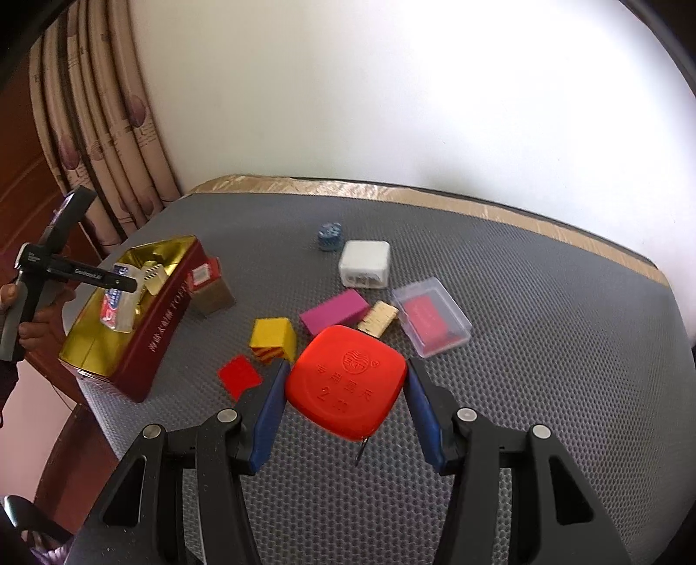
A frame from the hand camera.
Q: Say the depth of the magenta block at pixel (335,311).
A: 0.247 metres, roughly.
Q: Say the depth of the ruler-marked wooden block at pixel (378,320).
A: 0.229 metres, roughly.
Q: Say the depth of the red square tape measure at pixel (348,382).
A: 0.106 metres, roughly.
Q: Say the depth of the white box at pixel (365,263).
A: 0.271 metres, roughly.
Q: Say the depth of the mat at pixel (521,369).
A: 0.195 metres, roughly.
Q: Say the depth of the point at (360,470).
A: 0.161 metres, roughly.
